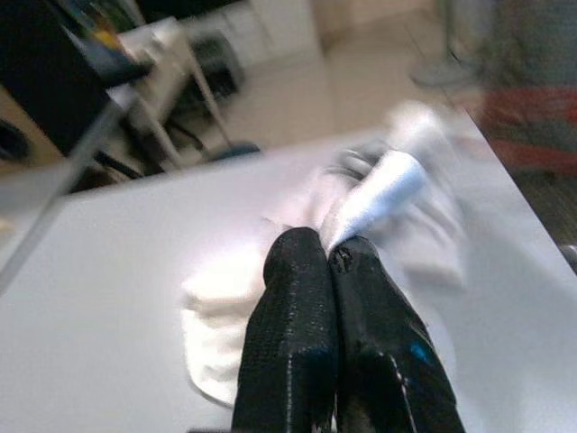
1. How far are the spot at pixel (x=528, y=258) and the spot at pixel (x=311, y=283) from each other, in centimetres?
Best guess: 40.2 centimetres.
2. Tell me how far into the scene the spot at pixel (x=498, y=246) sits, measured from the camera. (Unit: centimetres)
Looks like 39.5 centimetres.
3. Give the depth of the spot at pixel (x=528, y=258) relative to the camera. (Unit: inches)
It's roughly 14.9 inches from the lens.
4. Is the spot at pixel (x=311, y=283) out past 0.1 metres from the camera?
no
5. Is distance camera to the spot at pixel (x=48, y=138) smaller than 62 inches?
yes
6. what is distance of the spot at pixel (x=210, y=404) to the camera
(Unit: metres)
Maybe 0.347 metres.
